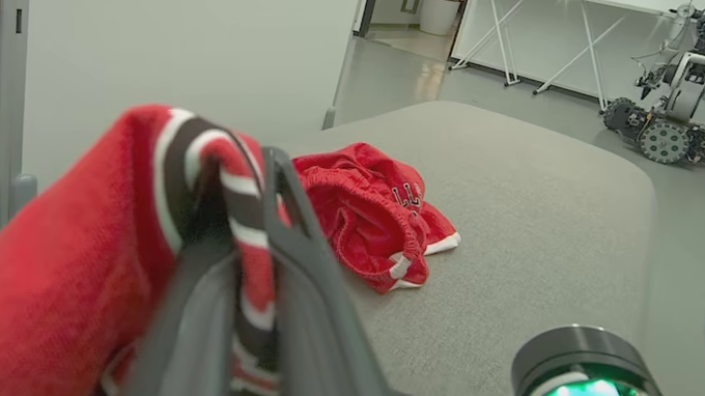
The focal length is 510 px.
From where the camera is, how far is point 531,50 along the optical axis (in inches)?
156.81

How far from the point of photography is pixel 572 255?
0.683m

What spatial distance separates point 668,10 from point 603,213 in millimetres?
3129

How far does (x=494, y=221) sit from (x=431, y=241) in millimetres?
144

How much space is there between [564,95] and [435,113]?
3211 mm

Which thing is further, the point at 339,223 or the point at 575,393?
the point at 339,223

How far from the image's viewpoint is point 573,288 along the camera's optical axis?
61.2 centimetres

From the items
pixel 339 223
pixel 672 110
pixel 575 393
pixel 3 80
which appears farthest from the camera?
pixel 672 110

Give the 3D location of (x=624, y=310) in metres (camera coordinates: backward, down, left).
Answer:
(-0.616, 0.115, -0.280)

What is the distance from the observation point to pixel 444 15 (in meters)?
4.867

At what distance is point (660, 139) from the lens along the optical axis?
2862 millimetres

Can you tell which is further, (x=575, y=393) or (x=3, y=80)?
(x=3, y=80)

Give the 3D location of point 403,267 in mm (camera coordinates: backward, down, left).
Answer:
(-466, 59, -42)

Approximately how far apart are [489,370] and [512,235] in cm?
24.7

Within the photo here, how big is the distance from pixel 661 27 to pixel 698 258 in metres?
2.156

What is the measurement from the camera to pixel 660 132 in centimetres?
285.2

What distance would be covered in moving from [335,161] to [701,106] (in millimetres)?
2868

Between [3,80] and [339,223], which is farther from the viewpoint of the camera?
[3,80]

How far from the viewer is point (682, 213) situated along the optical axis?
2.262 metres

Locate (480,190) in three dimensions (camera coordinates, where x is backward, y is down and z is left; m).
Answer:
(-0.775, -0.014, -0.175)

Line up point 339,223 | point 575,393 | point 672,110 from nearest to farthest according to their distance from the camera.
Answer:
point 575,393, point 339,223, point 672,110

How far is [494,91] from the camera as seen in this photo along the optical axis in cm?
376.1

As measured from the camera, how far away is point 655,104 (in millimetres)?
2989
